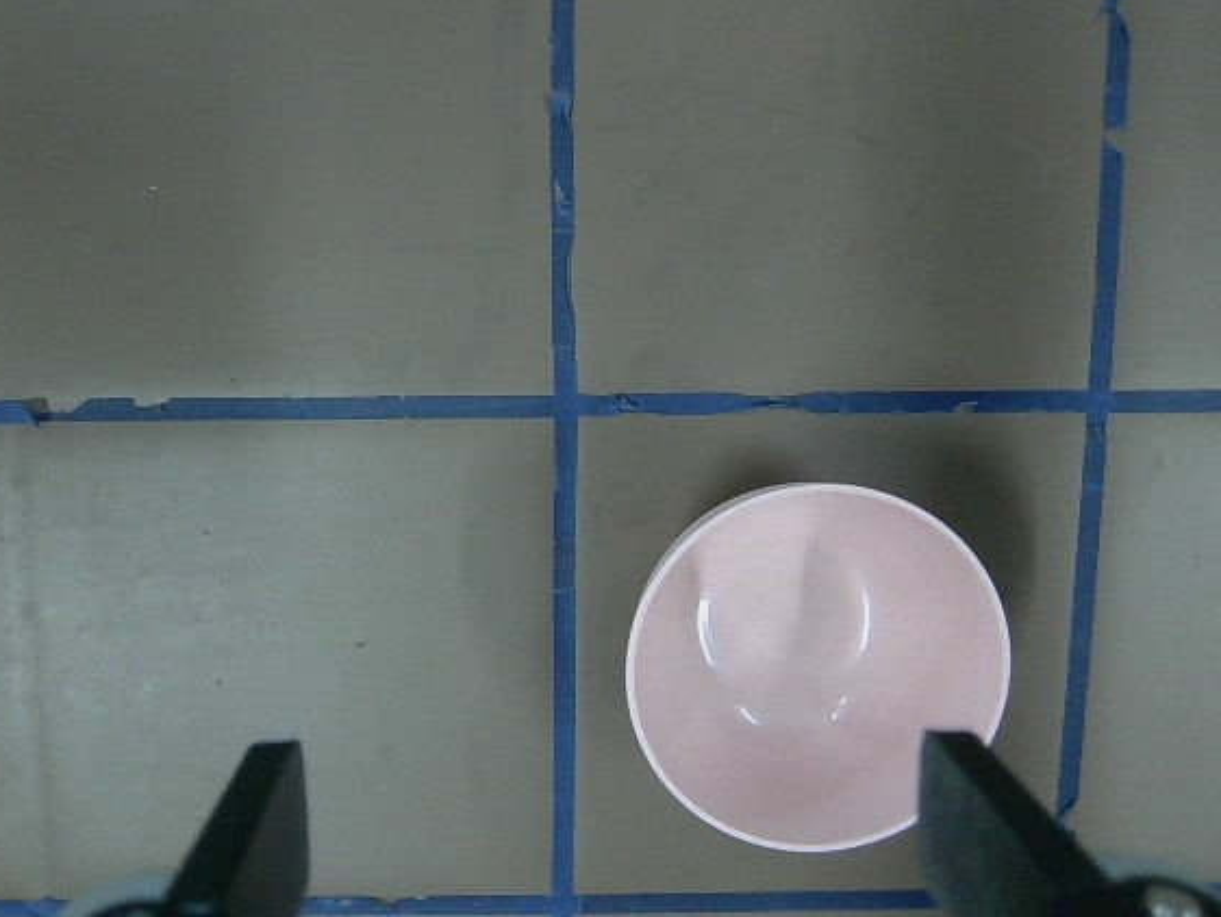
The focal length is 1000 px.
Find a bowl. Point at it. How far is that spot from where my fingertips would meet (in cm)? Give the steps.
Where the fingertips would meet: pixel (606, 766), depth ≈ 16.0 cm
Bowl: pixel (822, 661), depth ≈ 45.6 cm
Ahead = object depth − fingertip depth = 45.6 − 16.0 = 29.6 cm
Right of the fingertips ≈ 11.8 cm
Down from the fingertips ≈ 6.4 cm
Straight-line distance = √(ahead² + right² + down²) = √(29.6² + 11.8² + 6.4²) = 32.5 cm
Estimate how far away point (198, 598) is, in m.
0.45
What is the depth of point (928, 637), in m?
0.43
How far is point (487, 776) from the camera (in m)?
0.47
